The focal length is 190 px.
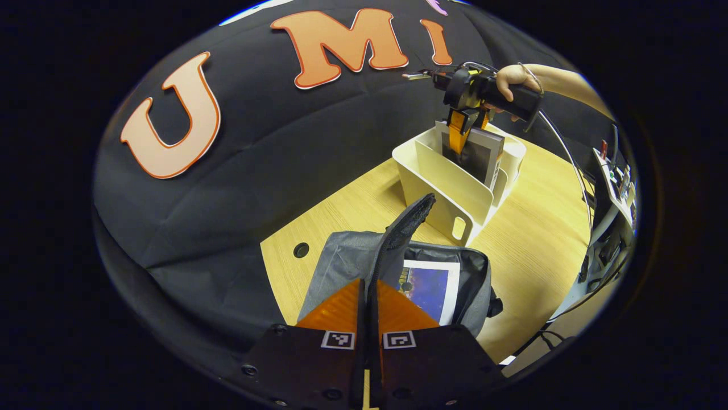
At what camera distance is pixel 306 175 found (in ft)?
1.759

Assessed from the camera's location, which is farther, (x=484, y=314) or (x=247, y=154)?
(x=247, y=154)

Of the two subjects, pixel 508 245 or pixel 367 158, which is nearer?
pixel 508 245

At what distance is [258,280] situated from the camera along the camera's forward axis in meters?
0.572

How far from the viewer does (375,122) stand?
0.521 m

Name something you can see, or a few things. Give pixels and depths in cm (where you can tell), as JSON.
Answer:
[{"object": "light wooden tabletop", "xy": [534, 228]}, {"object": "grey fabric schoolbag", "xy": [341, 267], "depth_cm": 41.7}]

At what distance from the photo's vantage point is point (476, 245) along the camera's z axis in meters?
0.374

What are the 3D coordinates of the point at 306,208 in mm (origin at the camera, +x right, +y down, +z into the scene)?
(-199, -5, 631)

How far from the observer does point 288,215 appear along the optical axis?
23.84 inches

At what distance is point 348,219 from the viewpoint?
1.892 ft

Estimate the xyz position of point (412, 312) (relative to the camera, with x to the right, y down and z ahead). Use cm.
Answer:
(2.9, 6.9, 8.9)

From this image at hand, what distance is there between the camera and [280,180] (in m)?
0.492

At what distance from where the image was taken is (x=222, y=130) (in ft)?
0.954

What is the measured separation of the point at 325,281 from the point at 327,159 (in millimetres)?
399

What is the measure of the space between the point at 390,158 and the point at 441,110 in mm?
335

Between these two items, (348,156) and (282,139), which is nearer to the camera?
(282,139)

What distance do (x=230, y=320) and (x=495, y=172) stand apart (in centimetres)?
104.9

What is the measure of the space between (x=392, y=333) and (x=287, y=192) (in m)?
0.547
